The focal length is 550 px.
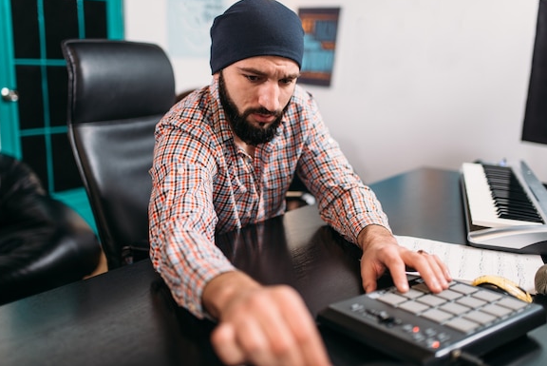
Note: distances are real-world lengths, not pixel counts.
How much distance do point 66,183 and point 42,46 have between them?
2.56ft

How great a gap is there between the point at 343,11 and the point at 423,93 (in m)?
0.69

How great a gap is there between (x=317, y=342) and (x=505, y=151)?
7.99 feet

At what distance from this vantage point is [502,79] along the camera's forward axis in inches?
103

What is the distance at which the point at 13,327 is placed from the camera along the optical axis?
744 millimetres

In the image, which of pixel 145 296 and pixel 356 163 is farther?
pixel 356 163

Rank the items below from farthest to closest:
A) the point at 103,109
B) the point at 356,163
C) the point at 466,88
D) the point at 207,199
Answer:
the point at 356,163, the point at 466,88, the point at 103,109, the point at 207,199

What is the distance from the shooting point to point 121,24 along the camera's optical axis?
314 cm

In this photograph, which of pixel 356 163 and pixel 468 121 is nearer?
pixel 468 121

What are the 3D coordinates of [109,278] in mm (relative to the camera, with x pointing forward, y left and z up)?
(915, 274, -159)

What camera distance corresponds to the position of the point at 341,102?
329 cm

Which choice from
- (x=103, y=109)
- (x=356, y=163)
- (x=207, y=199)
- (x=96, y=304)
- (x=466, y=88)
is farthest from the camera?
(x=356, y=163)

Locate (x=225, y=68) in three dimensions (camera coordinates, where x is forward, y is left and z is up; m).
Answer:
(1.28, 0.11, 0.27)

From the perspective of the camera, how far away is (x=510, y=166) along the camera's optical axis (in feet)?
5.88

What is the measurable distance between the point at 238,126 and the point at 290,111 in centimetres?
24

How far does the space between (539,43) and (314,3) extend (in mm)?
1759

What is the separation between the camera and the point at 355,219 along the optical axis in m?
1.17

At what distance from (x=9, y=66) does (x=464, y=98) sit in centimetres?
231

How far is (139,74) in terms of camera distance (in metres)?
1.70

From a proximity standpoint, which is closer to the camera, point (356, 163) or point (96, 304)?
point (96, 304)

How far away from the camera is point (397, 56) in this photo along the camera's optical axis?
300cm

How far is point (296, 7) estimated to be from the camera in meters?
3.42

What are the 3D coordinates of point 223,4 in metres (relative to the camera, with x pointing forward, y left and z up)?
(3.53, 0.32, 1.15)
